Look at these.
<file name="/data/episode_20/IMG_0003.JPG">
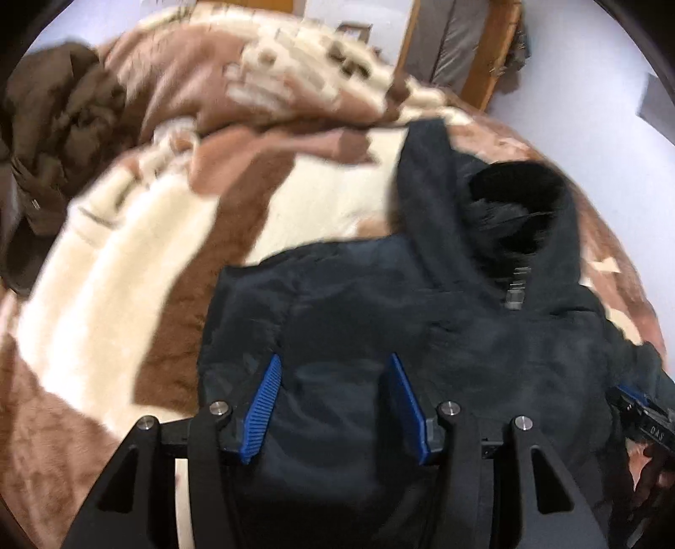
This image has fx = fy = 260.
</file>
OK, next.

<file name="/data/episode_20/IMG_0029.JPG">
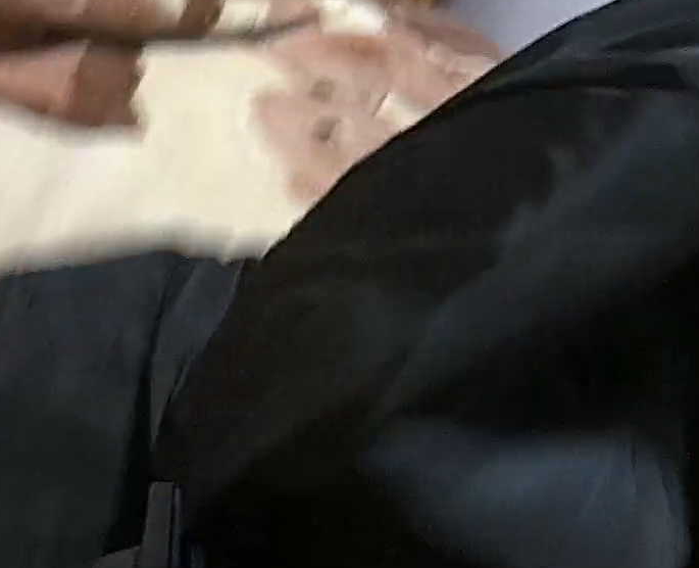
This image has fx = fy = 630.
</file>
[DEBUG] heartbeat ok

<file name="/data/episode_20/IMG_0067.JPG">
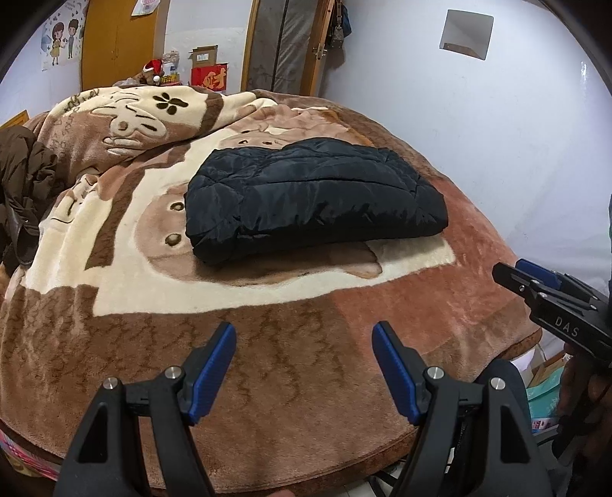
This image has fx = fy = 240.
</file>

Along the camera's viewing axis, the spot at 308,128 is 819 mm out.
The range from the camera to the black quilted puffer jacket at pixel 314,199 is 336 mm.
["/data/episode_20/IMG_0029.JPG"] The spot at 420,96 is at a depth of 781 mm.
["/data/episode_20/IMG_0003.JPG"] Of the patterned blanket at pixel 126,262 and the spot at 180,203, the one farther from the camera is the spot at 180,203.
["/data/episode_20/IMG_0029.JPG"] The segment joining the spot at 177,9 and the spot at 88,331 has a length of 443 mm.
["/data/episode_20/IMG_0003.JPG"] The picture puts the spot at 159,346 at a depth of 157 mm.
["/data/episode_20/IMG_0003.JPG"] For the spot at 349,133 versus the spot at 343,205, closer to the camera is the spot at 343,205.
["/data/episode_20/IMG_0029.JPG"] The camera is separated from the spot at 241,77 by 593 mm.
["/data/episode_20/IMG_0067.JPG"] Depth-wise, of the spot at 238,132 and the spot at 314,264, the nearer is the spot at 314,264.
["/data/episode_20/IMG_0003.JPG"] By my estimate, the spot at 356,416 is 97 mm from the camera.
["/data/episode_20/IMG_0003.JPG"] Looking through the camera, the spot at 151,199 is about 221 mm away.
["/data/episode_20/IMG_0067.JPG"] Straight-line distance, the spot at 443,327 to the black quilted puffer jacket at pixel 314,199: 286 mm.
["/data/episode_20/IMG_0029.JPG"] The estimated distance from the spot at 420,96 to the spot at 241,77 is 275 mm.
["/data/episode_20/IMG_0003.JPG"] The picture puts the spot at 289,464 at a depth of 83 mm.
